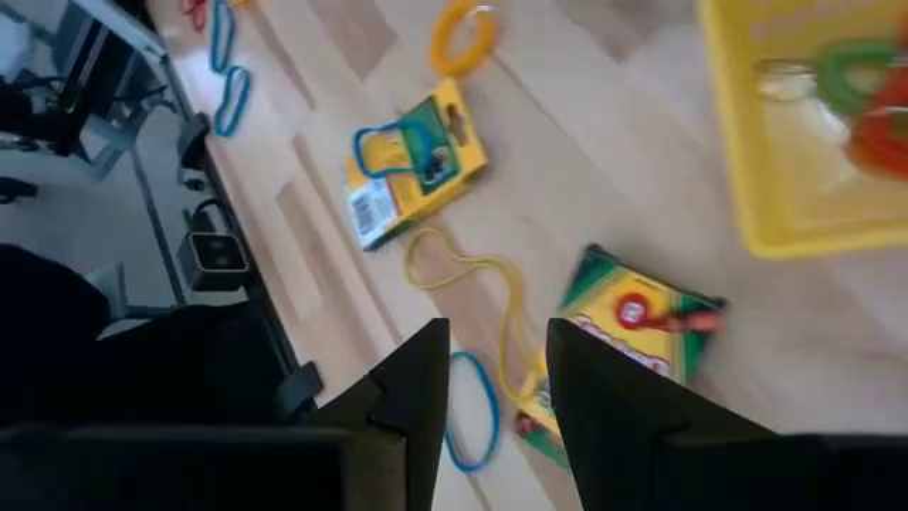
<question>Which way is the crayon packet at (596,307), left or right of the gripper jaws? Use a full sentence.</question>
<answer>Relative to the end effector, the crayon packet at (596,307) falls on the right.</answer>
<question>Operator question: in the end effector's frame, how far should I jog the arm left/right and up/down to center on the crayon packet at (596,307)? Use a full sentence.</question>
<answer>The sideways and vertical offset from the gripper's axis to the crayon packet at (596,307) is 6.1 cm right and 5.0 cm down.</answer>
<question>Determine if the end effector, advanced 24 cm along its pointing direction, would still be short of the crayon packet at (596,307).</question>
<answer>no</answer>
